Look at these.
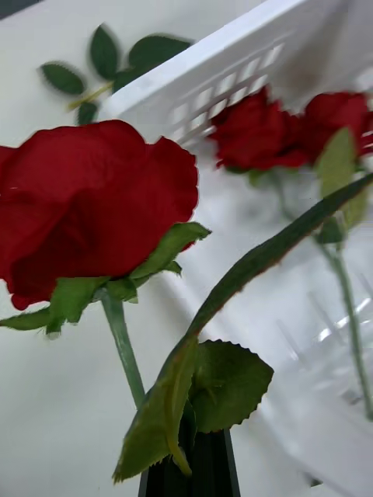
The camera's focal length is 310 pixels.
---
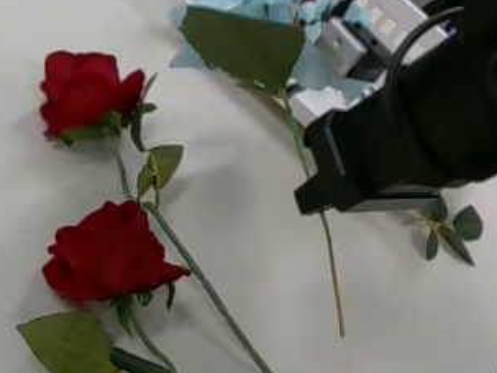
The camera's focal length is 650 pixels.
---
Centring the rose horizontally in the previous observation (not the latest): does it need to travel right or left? Left.
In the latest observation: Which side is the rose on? Left.
